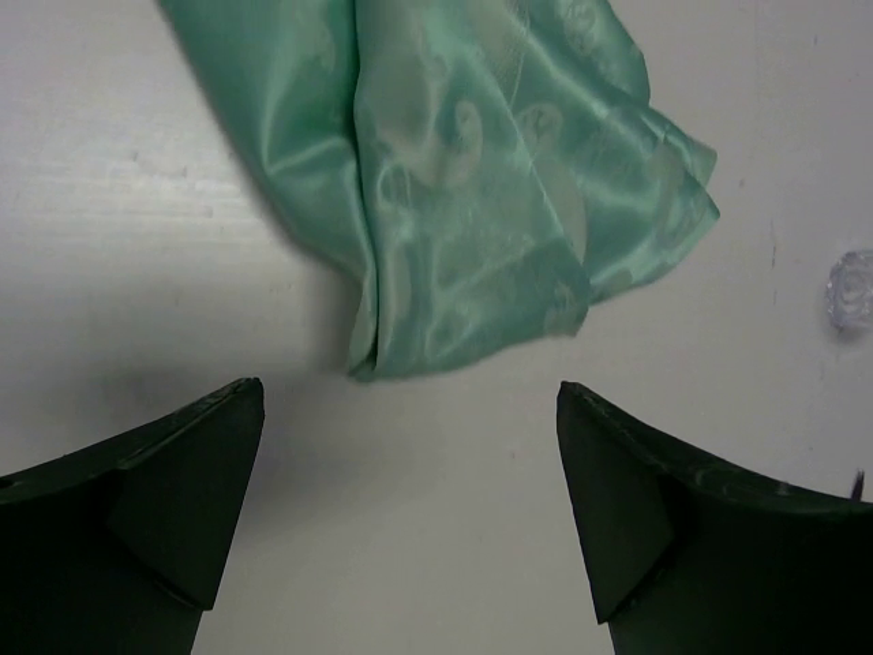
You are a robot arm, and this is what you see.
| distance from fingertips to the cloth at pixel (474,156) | 12.8 cm |
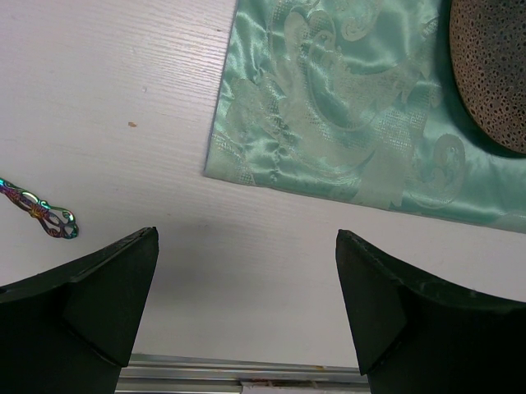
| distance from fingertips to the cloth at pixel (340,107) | 18.4 cm |
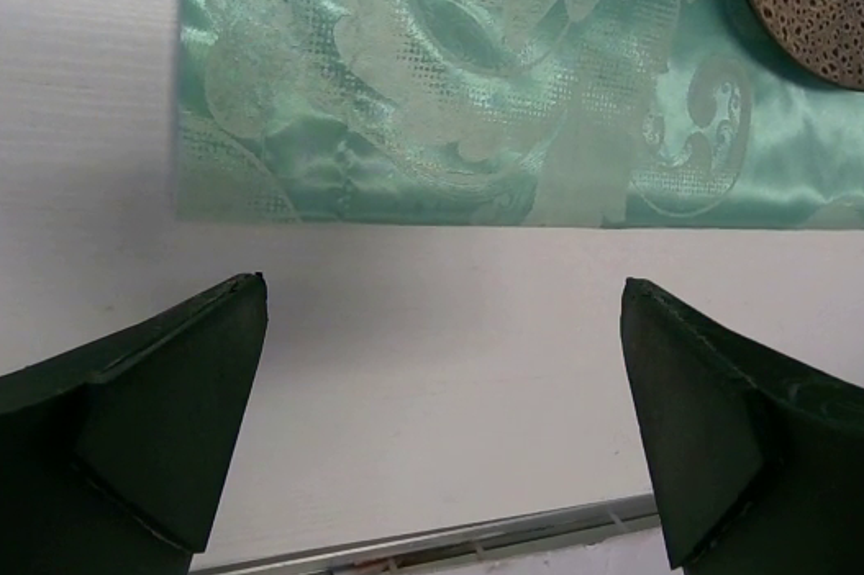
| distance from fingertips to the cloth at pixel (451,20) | 12.7 cm |
